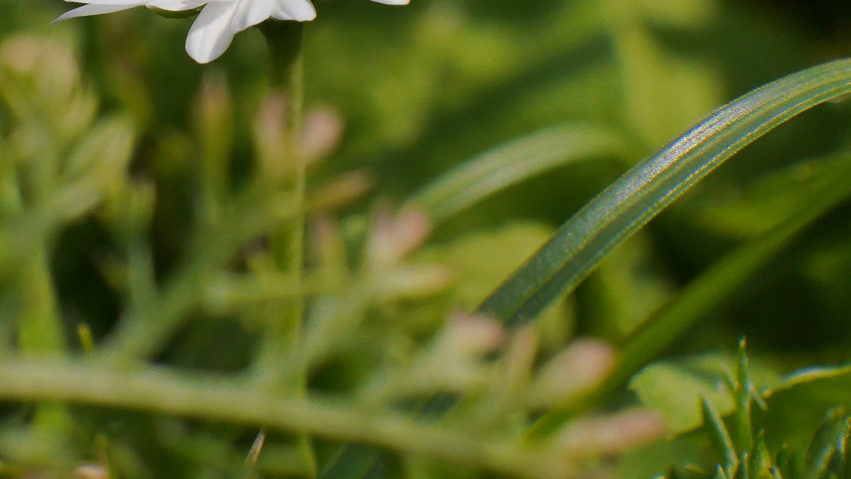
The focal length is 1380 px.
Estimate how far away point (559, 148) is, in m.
0.068
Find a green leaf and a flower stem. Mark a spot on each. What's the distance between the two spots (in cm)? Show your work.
Green leaf: pixel (516, 164), depth ≈ 6.8 cm
Flower stem: pixel (292, 197), depth ≈ 5.3 cm
Gap across the image ≈ 1.1 cm
Depth gap = 6.8 - 5.3 = 1.5 cm
Total distance = √(gap across the image² + depth gap²) = √(1.1² + 1.5²) = 1.9 cm
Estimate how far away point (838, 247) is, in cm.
6.7
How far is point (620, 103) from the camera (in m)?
0.072
